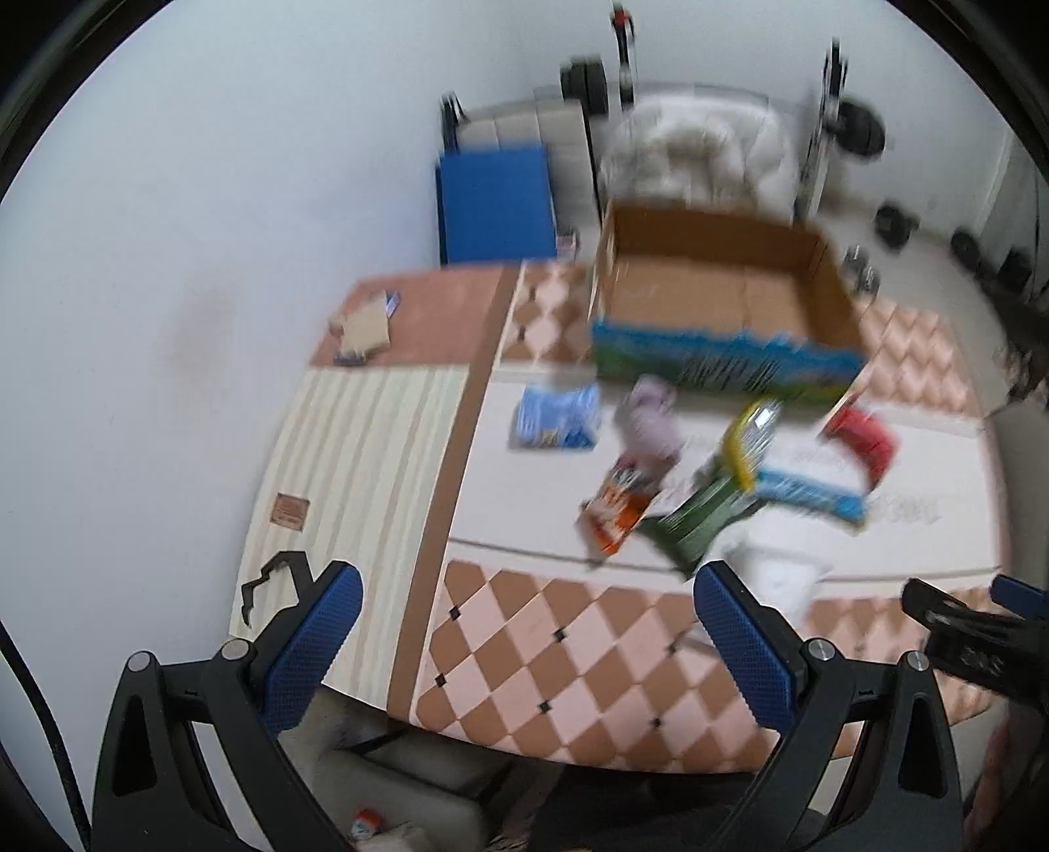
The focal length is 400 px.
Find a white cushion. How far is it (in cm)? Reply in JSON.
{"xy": [693, 151], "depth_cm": 80.6}
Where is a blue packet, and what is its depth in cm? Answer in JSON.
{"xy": [558, 417], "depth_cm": 49.3}
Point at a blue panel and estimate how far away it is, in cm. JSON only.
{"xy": [495, 204], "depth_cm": 96.6}
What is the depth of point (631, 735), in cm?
34.1
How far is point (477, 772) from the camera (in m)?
0.809
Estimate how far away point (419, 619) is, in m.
0.444
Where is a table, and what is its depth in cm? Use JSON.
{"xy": [589, 669], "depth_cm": 38.4}
